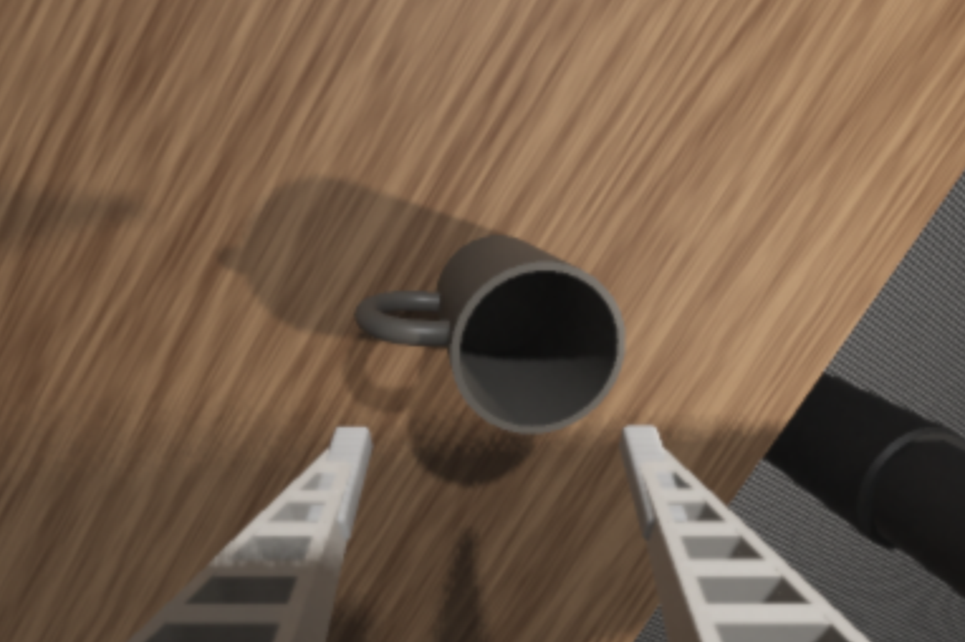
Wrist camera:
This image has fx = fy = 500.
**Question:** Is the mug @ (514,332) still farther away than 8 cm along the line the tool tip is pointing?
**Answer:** yes

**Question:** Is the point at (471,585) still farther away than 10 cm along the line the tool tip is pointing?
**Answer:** no

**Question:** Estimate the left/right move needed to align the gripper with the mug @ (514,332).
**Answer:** right by 1.1 cm

